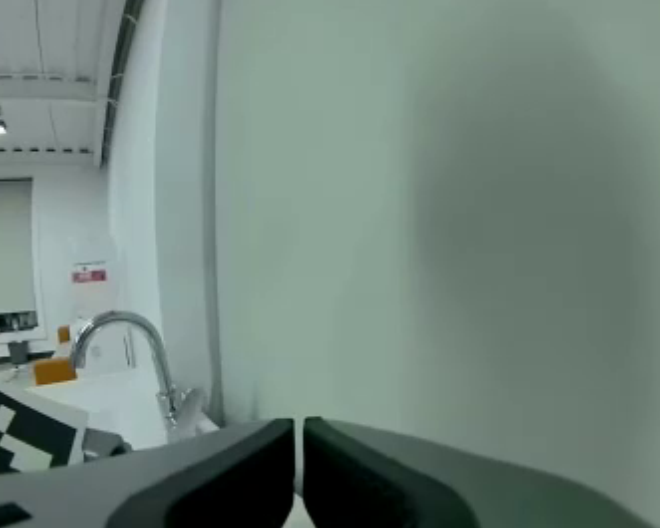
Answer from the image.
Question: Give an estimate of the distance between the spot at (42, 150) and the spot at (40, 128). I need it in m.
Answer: 0.819 m

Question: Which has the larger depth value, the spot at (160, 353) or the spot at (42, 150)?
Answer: the spot at (42, 150)

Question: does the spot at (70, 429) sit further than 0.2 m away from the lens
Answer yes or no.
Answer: no

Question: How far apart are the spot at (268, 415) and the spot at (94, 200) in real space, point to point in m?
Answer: 4.717 m

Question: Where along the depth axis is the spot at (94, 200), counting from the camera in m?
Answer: 3.663 m

